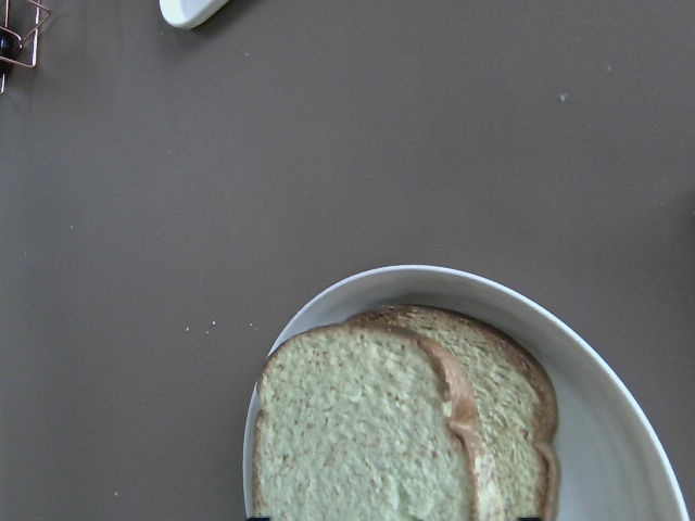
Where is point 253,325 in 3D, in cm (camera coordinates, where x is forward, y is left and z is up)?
(31.3, 5.9, -4.1)

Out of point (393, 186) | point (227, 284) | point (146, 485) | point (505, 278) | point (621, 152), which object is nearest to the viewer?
point (621, 152)

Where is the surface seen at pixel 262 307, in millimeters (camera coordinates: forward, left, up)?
(309, 53, -30)

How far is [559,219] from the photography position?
0.688 ft

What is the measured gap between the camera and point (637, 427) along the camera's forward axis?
0.17m

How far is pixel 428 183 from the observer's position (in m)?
0.25

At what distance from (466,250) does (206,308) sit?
0.19 m

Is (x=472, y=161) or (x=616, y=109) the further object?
(x=472, y=161)

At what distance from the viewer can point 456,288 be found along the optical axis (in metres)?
0.21

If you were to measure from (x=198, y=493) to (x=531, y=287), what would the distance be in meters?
0.26

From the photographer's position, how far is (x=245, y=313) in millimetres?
317

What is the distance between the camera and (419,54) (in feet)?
0.84

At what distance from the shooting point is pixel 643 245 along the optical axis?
19.1cm

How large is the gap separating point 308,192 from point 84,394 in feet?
0.95

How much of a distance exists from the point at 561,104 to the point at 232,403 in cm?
25.0

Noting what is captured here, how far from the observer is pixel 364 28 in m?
0.28

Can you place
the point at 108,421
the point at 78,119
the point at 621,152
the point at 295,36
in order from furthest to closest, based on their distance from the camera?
the point at 78,119
the point at 108,421
the point at 295,36
the point at 621,152

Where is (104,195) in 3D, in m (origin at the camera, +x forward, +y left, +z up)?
(0.430, 0.209, 0.054)

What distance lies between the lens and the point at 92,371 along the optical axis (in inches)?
16.62

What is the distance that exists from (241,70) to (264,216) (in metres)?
0.10

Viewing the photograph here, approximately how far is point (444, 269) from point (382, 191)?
0.07 meters

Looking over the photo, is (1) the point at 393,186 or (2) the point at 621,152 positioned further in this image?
(1) the point at 393,186

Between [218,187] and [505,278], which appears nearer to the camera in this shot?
[505,278]
